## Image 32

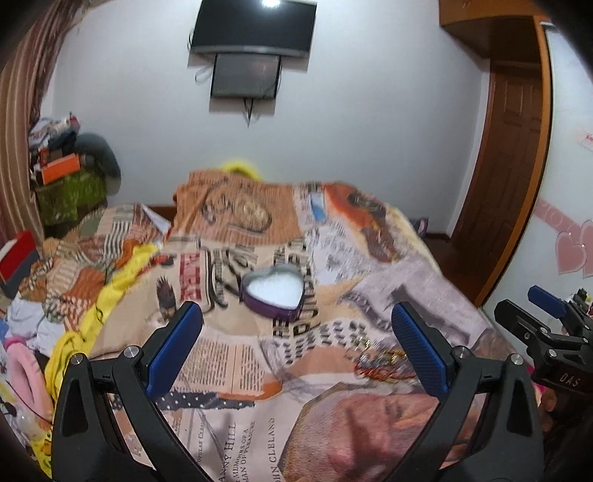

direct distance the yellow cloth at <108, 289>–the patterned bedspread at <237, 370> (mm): 332
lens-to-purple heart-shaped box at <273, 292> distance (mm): 344
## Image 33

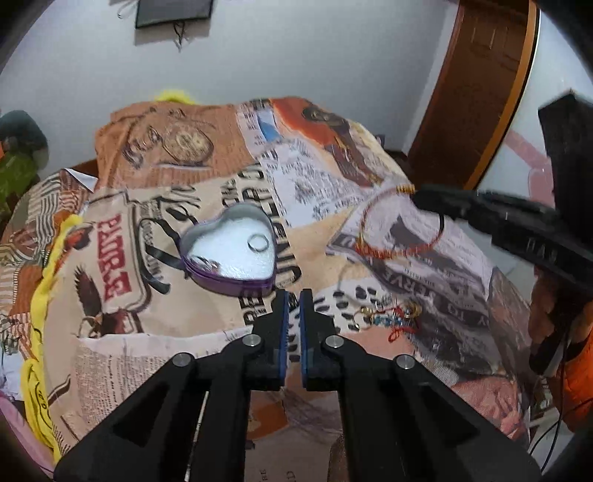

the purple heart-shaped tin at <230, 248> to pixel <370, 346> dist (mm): 161
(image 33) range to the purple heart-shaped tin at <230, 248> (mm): 225
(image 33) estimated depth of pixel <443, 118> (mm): 1512
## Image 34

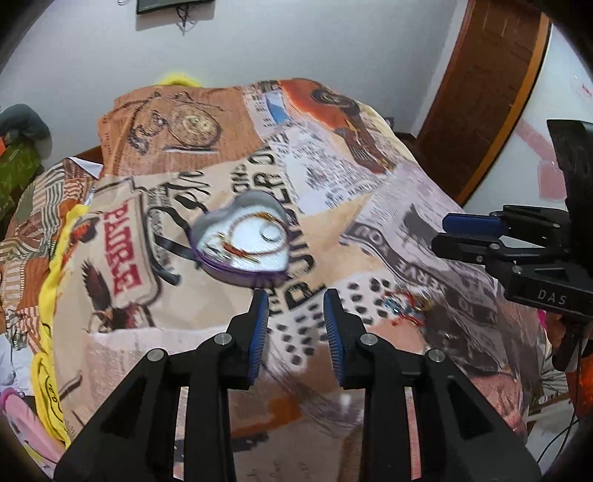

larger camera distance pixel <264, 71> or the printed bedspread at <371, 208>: pixel <264, 71>
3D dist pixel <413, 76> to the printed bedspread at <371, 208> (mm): 1969
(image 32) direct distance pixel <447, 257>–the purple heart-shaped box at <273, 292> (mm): 2070
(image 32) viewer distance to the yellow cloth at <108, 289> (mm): 332
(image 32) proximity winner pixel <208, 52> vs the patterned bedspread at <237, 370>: patterned bedspread at <237, 370>
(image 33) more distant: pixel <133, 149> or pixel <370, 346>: pixel <133, 149>
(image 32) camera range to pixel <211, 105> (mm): 1181
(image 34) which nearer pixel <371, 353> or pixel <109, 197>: pixel <371, 353>
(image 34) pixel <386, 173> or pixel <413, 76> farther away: pixel <413, 76>
